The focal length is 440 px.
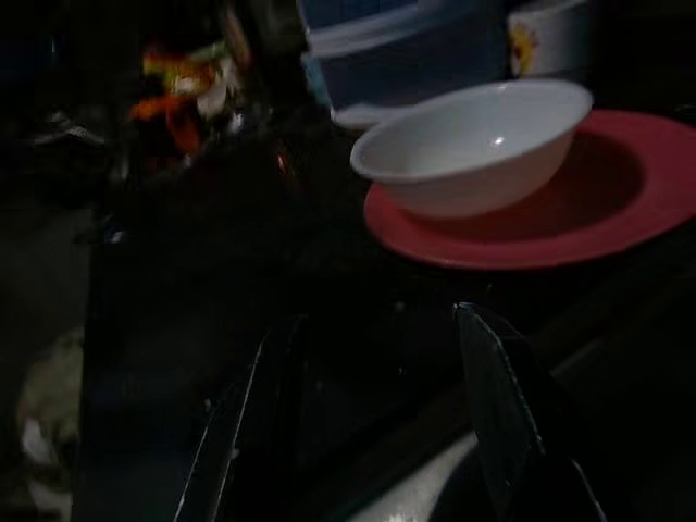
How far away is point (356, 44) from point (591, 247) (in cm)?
36.5

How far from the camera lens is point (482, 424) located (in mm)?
89

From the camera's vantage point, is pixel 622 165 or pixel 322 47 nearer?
pixel 622 165

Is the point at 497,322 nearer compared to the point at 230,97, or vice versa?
the point at 497,322

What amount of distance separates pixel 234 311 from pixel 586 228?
233mm

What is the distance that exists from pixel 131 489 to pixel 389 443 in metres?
0.12

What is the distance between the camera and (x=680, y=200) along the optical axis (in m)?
0.23

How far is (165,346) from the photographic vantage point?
1.019 feet

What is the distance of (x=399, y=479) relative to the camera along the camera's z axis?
0.19 m

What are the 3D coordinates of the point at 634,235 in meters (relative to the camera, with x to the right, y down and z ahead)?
(0.147, -0.009, 0.226)

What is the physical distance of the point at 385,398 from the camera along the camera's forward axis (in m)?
0.22

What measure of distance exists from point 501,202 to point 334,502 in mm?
193

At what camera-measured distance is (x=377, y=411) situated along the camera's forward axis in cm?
21.1

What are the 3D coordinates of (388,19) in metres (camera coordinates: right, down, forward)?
(0.042, -0.249, 0.467)

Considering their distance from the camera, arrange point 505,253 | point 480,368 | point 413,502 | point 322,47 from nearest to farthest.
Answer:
point 480,368 → point 413,502 → point 505,253 → point 322,47

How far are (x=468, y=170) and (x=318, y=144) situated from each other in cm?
36.8

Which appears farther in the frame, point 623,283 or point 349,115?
point 349,115

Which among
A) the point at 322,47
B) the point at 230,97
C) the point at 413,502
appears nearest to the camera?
the point at 413,502

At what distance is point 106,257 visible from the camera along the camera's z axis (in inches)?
19.00

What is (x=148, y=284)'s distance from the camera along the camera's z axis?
0.40 metres

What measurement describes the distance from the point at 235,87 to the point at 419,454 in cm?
71.8

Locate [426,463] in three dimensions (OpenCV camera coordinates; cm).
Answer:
(3.4, 9.1, 18.9)

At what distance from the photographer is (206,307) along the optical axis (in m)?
0.33
